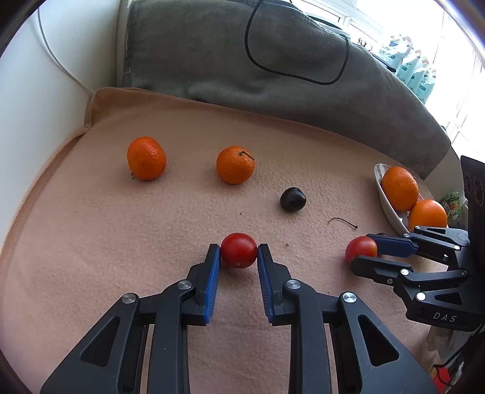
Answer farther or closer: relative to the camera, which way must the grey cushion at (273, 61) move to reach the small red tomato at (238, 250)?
closer
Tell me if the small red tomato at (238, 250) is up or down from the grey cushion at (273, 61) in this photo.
down
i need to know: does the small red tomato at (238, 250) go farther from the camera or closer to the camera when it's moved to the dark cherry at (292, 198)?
farther
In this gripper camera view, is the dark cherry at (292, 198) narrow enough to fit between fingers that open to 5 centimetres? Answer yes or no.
yes
